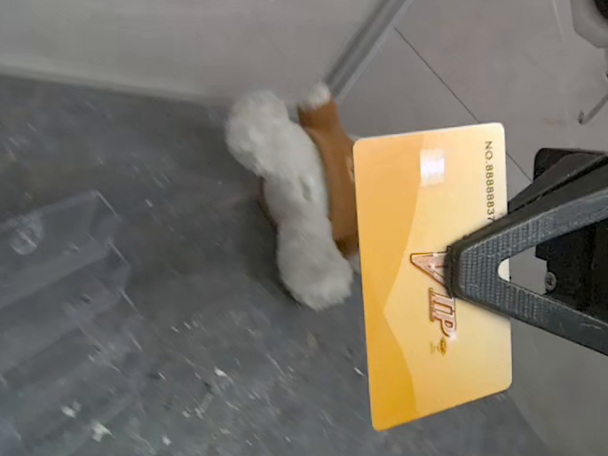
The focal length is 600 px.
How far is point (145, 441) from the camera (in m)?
0.41
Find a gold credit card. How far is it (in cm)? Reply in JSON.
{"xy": [430, 180], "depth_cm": 18.8}
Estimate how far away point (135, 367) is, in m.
0.45
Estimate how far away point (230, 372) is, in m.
0.50
